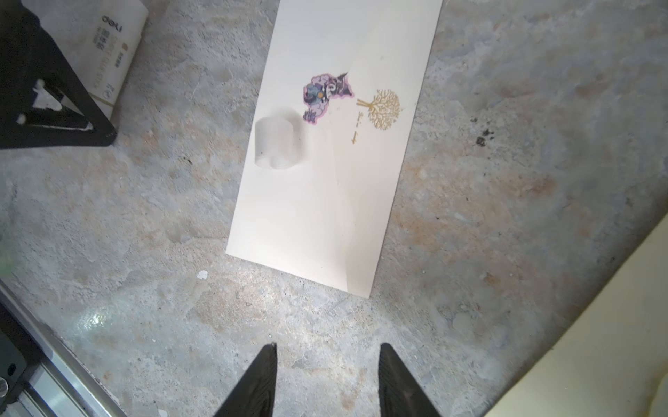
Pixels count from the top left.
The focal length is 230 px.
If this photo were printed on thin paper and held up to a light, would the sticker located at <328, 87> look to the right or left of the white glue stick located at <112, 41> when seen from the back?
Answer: left
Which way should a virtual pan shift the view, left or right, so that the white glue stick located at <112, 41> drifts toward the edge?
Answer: right
